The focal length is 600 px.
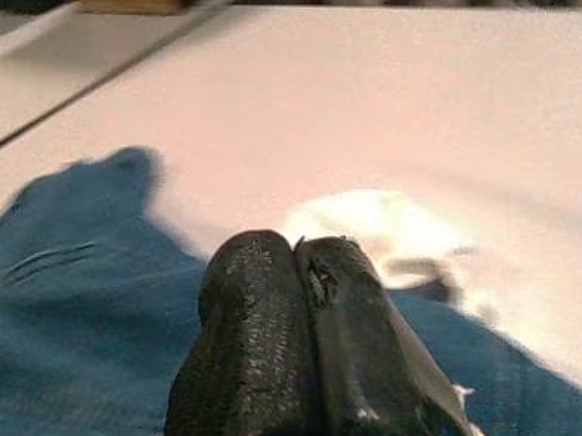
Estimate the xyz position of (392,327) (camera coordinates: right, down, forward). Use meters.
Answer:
(0.011, 0.013, 0.069)

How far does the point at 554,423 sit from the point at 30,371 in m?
0.162

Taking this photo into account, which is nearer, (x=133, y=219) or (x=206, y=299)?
(x=206, y=299)

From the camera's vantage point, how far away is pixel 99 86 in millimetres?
557

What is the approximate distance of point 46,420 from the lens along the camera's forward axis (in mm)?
176

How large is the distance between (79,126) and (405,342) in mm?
472

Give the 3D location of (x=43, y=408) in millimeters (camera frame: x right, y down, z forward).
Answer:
(-78, 60, 180)

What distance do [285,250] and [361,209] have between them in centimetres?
16.9

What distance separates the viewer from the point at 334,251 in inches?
3.31

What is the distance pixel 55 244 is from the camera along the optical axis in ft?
0.870

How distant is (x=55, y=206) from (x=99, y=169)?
59 millimetres

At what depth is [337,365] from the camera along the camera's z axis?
0.206 ft

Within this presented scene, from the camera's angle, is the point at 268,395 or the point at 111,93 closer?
the point at 268,395

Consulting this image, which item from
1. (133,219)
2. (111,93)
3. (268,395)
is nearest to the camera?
(268,395)

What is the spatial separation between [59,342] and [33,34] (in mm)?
644

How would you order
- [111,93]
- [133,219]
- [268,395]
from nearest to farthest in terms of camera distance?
[268,395] → [133,219] → [111,93]

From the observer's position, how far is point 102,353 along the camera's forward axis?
193 mm

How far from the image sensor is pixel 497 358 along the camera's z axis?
18.2 cm

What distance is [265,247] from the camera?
0.084 meters

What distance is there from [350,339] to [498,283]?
221mm

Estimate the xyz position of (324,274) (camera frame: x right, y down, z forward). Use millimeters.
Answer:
(4, 8, 78)

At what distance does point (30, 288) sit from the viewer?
21.4cm
